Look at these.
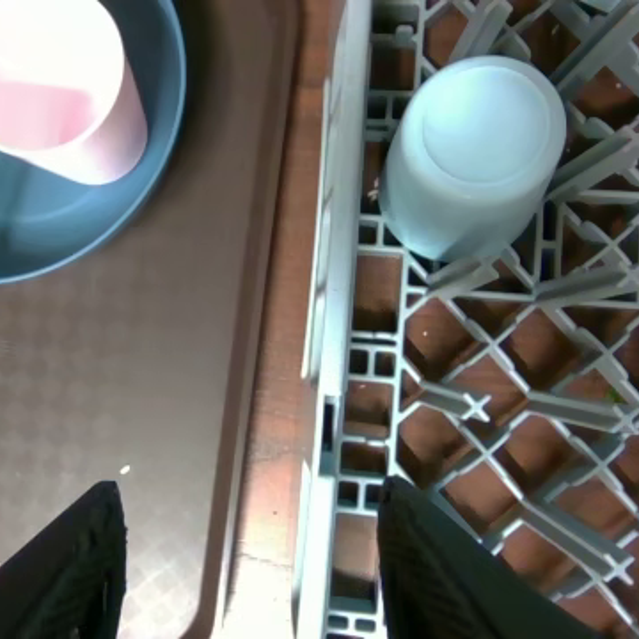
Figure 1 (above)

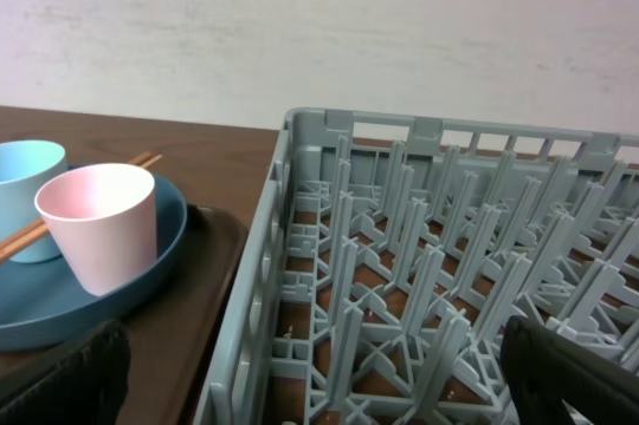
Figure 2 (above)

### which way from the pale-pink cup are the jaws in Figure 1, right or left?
Right

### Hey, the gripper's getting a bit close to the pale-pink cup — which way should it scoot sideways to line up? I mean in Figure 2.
Left

